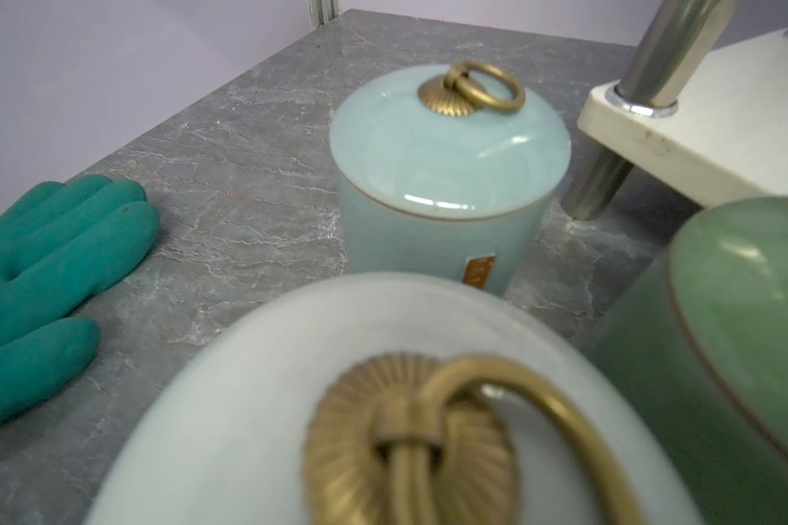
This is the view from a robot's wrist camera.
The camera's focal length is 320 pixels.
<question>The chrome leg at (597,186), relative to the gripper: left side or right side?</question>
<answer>That's right.</answer>
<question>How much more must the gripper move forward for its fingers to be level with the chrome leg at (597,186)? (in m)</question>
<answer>Approx. 0.118 m.</answer>
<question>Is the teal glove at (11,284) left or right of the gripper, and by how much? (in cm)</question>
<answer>For the teal glove at (11,284): 17.8 cm to the left.</answer>
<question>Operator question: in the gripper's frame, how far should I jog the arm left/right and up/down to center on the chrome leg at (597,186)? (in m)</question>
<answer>The sideways and vertical offset from the gripper's axis to the chrome leg at (597,186) is 0.128 m to the right and 0.041 m up.</answer>
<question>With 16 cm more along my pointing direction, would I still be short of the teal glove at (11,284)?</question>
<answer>nope</answer>
